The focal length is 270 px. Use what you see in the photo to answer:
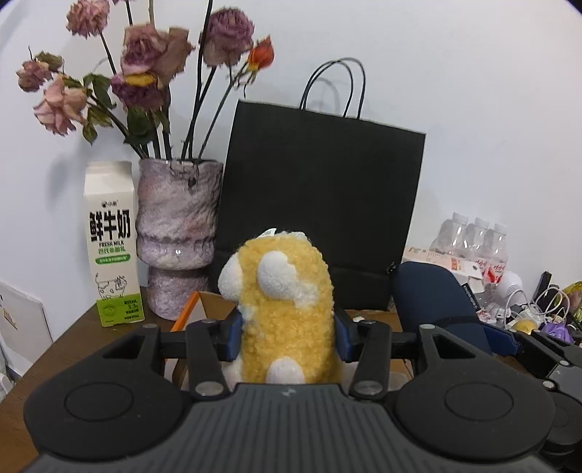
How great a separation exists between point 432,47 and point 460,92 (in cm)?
10.3

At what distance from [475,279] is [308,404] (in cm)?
39.4

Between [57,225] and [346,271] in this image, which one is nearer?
[346,271]

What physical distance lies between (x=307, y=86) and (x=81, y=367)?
1.423 ft

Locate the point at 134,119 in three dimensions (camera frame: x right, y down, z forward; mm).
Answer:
(-207, -164, 292)

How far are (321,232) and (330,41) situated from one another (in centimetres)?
33.5

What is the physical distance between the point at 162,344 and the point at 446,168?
515 millimetres

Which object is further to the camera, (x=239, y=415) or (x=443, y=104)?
(x=443, y=104)

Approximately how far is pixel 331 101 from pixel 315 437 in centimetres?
45.6

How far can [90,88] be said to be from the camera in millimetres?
251

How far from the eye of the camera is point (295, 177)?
1.090 ft

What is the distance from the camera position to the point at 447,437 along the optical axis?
0.037 meters

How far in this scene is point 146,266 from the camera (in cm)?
39.0

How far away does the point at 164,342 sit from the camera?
3.55 inches

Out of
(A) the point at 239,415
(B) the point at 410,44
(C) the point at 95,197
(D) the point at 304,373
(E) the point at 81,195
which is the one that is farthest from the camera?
(E) the point at 81,195

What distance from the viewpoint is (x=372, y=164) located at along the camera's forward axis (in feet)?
1.058

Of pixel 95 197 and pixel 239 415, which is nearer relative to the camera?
pixel 239 415

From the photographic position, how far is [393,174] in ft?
1.055

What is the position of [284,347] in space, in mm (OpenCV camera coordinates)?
(-2, 45, 111)

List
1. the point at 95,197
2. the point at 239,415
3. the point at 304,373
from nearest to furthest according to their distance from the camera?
the point at 239,415 < the point at 304,373 < the point at 95,197

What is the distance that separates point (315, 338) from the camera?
115 millimetres

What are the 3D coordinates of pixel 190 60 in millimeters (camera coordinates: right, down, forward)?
(-173, -319, 374)

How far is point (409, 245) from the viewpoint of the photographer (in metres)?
0.477
